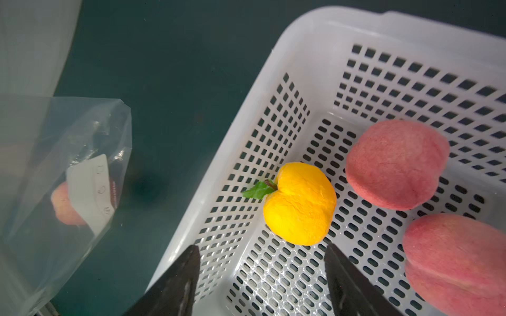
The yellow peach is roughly 0.06 metres across.
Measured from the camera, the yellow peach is 0.16 metres away.
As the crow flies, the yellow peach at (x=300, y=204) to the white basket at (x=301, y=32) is 0.13 metres.
